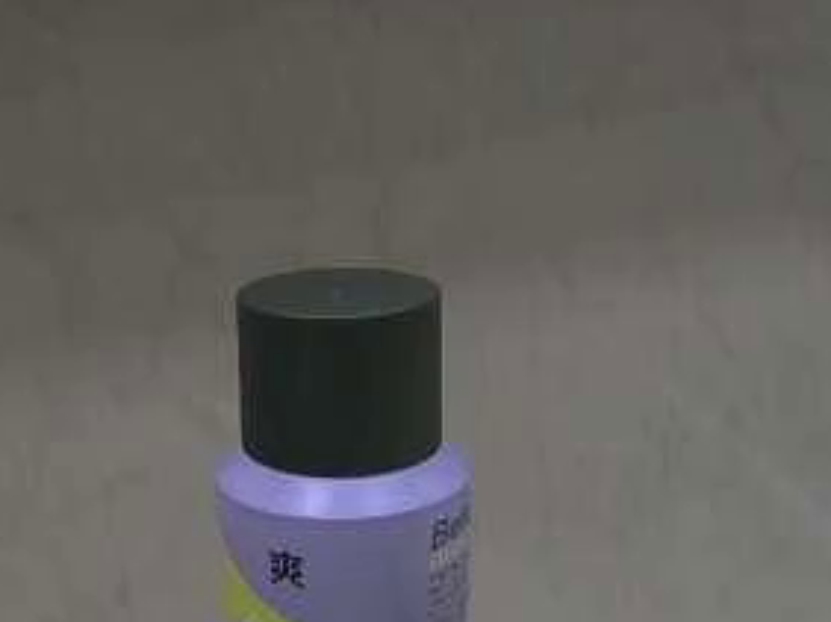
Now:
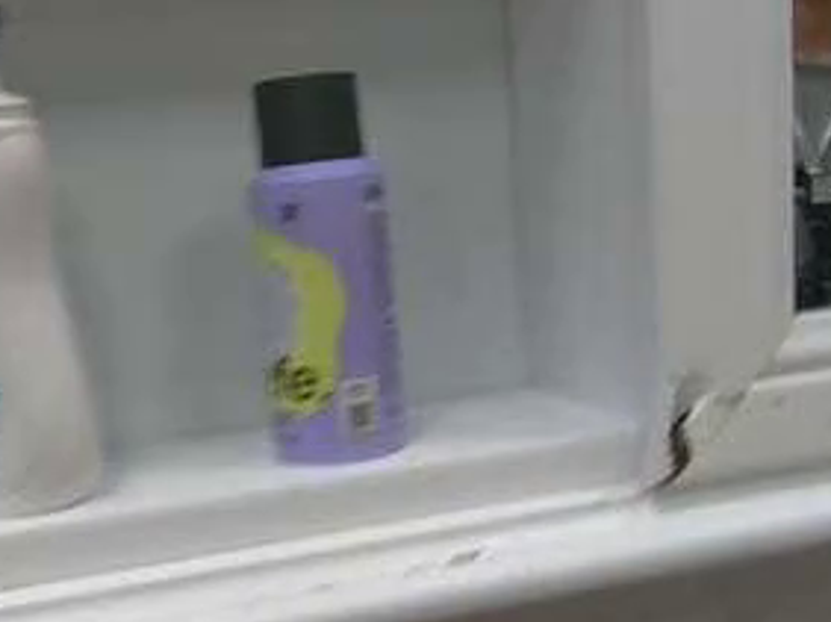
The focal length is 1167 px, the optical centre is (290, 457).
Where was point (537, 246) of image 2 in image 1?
out of view
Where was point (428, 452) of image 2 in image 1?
out of view
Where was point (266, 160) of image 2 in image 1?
out of view
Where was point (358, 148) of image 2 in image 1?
out of view
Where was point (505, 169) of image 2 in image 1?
out of view
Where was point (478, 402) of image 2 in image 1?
out of view
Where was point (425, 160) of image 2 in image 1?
out of view
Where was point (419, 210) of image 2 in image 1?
out of view
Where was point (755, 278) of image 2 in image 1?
out of view
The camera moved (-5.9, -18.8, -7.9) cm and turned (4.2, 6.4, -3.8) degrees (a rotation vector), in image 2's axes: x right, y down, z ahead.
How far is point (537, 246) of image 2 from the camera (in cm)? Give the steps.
In image 1: out of view, so can't triangulate
Depth ≈ 45.0 cm
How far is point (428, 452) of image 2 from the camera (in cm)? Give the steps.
In image 1: out of view, so can't triangulate
Depth ≈ 39.6 cm
